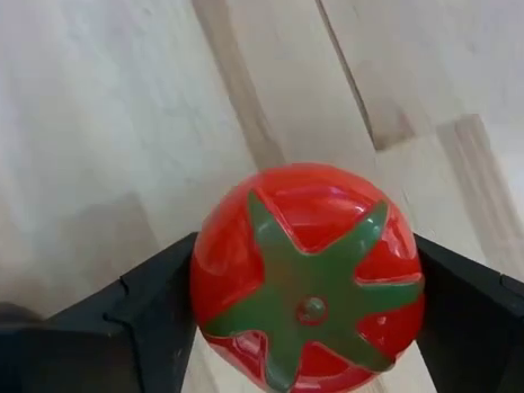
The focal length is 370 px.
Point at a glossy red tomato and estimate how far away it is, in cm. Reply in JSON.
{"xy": [308, 280], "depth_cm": 7.4}
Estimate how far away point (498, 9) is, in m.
0.142
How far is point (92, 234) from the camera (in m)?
0.132
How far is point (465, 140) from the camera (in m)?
0.140
